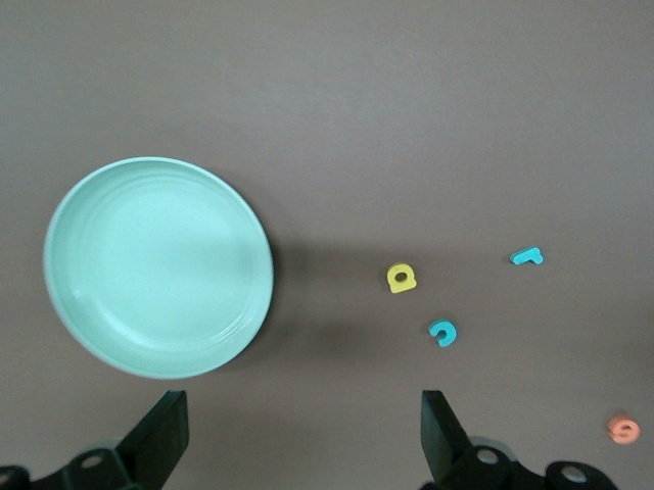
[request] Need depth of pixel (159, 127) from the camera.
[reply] about 34.4 centimetres
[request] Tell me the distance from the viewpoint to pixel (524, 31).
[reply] about 32.8 centimetres
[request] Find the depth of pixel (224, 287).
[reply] about 36.4 centimetres
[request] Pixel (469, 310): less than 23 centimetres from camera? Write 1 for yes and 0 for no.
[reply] 0
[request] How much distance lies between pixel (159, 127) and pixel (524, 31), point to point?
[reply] about 32.1 centimetres
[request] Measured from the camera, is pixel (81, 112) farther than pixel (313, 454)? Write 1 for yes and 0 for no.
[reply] 0
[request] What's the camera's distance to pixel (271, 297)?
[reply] about 37.3 centimetres
